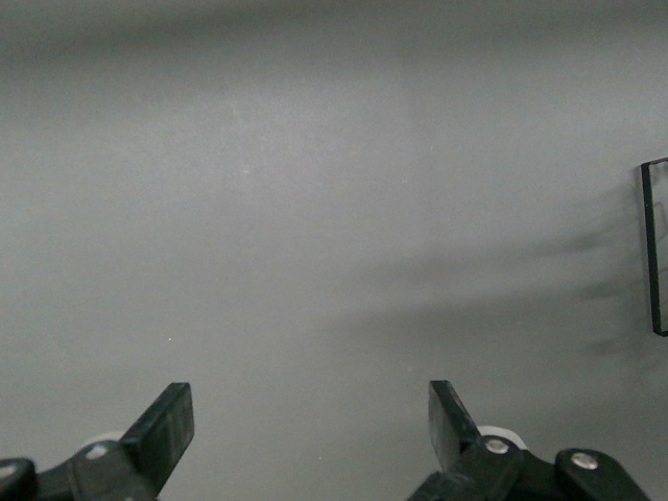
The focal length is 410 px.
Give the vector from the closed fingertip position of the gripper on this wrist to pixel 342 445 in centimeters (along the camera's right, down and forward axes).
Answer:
(1.8, 20.8, 40.8)

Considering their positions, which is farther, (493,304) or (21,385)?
(21,385)

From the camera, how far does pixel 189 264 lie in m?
0.53

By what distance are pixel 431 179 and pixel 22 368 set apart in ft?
2.04

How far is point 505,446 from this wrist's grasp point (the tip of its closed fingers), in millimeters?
82

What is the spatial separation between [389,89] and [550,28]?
0.658 feet

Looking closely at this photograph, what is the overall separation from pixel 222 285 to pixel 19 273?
279 mm

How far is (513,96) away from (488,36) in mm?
76

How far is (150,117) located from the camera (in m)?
0.50

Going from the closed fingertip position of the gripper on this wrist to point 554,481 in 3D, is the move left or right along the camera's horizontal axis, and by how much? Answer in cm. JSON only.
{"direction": "right", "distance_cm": 6.4}

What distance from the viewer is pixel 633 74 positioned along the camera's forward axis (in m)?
0.48

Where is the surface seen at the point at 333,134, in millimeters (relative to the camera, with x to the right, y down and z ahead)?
(-5, -150, 501)

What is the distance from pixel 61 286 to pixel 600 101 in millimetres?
733

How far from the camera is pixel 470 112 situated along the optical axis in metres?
0.49

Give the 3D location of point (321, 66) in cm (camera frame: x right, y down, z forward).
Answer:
(-1.8, -22.9, 48.8)

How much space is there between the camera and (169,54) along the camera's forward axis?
0.49m

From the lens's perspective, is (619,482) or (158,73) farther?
(158,73)

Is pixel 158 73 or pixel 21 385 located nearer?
pixel 158 73

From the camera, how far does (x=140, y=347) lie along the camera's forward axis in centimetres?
55.6

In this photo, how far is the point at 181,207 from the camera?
52.2 cm

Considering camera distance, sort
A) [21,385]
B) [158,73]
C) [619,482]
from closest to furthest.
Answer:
1. [619,482]
2. [158,73]
3. [21,385]

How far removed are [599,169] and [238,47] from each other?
0.47 meters

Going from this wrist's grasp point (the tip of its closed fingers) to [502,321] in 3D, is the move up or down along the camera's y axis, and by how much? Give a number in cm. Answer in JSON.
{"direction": "down", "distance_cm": 2.7}

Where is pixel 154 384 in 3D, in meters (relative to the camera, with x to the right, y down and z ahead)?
(-0.256, 0.182, 0.565)

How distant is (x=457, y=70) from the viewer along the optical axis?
485 mm

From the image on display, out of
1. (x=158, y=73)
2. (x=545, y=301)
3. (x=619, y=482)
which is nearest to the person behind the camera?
(x=619, y=482)

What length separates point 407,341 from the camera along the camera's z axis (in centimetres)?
54.4
